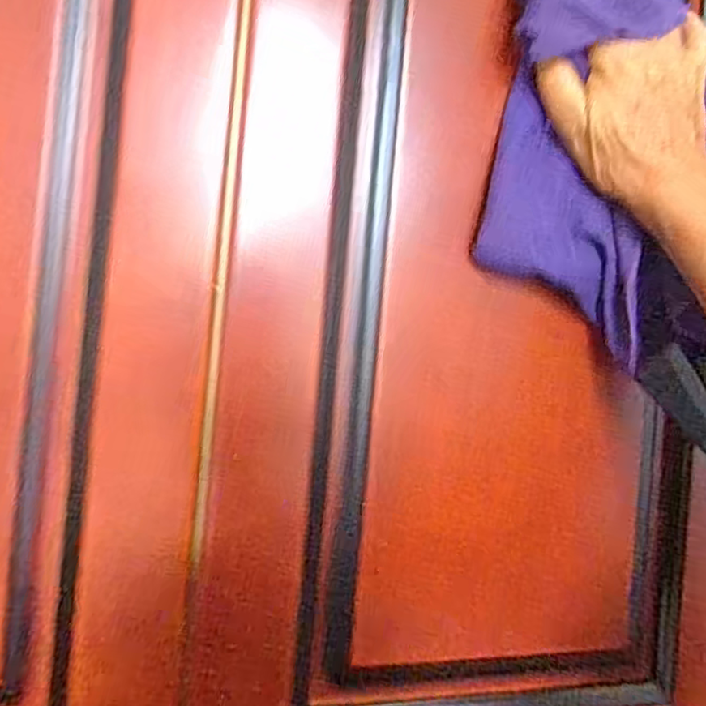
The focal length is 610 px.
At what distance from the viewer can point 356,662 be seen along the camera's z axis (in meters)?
0.373

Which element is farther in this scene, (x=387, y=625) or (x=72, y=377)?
(x=387, y=625)

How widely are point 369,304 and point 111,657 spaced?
0.228 metres

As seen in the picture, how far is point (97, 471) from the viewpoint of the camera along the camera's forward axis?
33.3cm

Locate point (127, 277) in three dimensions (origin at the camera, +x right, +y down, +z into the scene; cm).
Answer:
(-11.8, -4.1, 32.6)

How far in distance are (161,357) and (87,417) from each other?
47 mm

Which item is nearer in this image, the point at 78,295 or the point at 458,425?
the point at 78,295

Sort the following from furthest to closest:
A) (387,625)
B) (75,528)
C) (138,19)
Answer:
(387,625), (75,528), (138,19)

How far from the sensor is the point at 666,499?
0.404 metres

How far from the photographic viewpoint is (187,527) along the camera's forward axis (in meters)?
0.351

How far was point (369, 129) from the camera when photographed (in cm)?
34.0

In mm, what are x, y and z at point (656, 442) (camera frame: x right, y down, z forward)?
(198, 57, 396)

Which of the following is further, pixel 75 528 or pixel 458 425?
pixel 458 425

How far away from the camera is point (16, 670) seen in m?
0.347

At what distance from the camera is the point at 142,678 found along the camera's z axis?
0.349m

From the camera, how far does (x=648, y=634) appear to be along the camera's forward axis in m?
0.415

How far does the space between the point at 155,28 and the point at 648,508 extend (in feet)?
1.364

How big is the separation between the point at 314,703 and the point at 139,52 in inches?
14.57

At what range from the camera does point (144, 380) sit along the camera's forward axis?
0.333 metres

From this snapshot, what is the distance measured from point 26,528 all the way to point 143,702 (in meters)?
0.110

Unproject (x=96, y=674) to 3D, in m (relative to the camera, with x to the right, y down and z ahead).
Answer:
(-0.131, 0.163, 0.345)

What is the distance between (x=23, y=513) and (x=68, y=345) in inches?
3.49

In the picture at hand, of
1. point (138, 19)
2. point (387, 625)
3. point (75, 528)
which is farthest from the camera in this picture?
point (387, 625)
